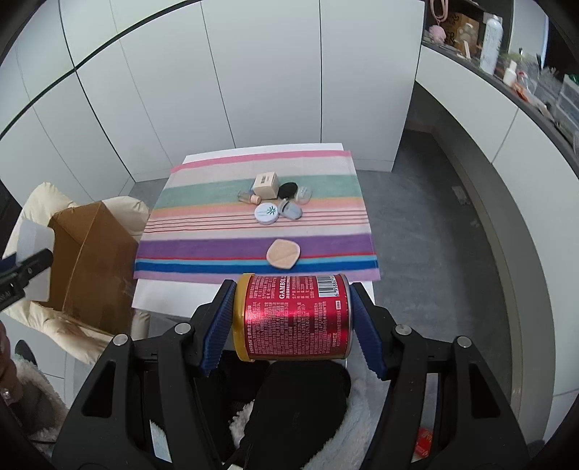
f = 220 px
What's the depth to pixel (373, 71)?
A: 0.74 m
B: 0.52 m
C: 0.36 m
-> A
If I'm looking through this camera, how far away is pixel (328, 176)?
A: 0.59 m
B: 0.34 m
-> A
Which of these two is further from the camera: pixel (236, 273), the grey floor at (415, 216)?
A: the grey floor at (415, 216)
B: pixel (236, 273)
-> A
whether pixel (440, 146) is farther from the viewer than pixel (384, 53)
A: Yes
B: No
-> A
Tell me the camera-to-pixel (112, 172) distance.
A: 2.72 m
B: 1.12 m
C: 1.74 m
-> B
